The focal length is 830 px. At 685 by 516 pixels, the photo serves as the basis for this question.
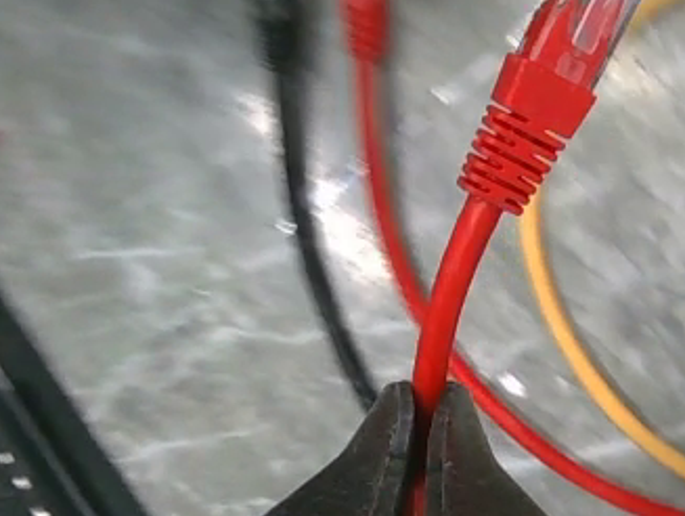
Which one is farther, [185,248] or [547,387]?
[185,248]

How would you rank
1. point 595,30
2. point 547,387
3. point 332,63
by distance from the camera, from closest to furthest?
point 595,30 < point 547,387 < point 332,63

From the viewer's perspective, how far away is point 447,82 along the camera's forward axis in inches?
10.17

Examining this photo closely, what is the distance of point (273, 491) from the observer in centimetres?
28.1

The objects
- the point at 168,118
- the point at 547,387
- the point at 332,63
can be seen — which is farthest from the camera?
the point at 168,118

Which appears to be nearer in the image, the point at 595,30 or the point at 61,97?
the point at 595,30

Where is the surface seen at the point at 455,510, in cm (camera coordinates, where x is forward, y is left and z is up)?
(8.5, -1.2, -2.7)

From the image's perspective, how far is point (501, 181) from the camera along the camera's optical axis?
13.0 cm

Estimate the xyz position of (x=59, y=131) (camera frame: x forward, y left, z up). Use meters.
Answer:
(0.306, 0.097, 0.044)

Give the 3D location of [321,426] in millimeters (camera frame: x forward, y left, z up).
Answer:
(274, 7, -56)

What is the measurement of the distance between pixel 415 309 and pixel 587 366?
2.19 inches

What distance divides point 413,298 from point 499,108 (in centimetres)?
13.2

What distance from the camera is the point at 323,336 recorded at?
0.273 metres

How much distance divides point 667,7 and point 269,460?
0.191 metres

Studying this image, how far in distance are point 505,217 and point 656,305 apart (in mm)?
53

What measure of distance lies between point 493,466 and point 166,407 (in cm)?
21.3

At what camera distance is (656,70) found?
0.237 m

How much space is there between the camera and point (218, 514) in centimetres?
28.8

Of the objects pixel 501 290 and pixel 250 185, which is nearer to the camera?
pixel 501 290

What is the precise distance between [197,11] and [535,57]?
0.187 m

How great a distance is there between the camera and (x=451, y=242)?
0.443ft

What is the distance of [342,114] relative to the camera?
270 mm

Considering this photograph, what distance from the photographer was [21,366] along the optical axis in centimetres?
31.6
